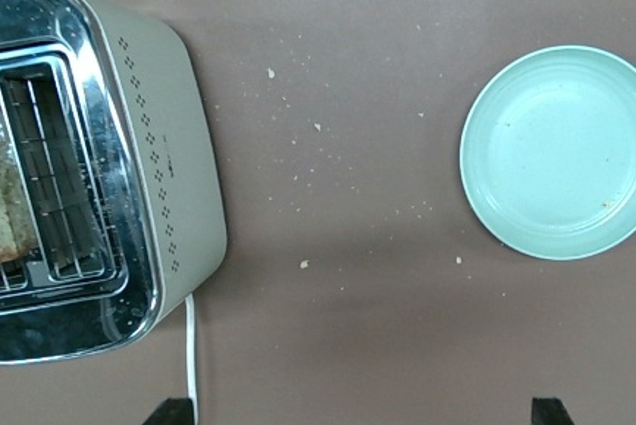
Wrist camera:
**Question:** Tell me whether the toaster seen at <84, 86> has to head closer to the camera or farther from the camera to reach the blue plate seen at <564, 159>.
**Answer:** Farther.

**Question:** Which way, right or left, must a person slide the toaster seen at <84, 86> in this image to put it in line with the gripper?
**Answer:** Right.

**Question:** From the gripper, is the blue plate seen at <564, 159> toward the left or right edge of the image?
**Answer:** Right.

